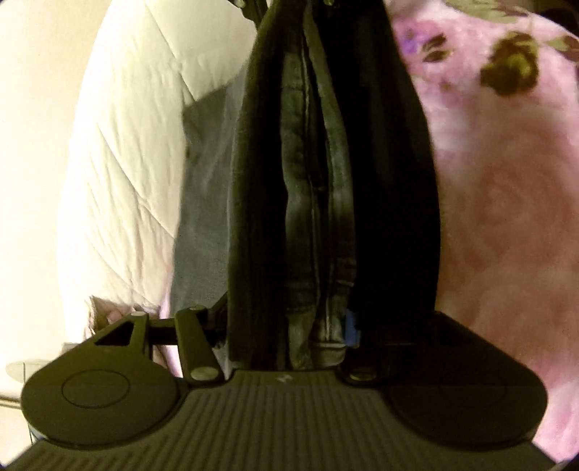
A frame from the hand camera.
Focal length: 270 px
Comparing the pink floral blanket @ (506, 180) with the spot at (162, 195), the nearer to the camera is the pink floral blanket @ (506, 180).
